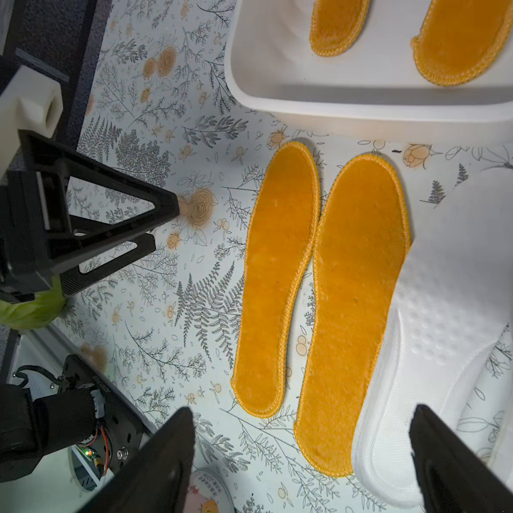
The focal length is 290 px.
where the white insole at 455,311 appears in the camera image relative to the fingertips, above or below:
above
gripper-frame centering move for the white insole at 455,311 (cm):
right: 10 and down: 3
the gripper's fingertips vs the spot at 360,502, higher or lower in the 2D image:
higher
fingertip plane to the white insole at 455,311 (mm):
97
